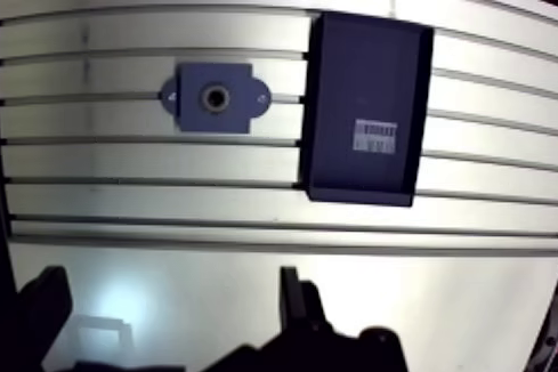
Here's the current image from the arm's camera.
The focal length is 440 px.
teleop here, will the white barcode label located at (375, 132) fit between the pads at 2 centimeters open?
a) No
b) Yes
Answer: a)
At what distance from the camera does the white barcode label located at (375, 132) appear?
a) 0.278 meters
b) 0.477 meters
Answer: b)
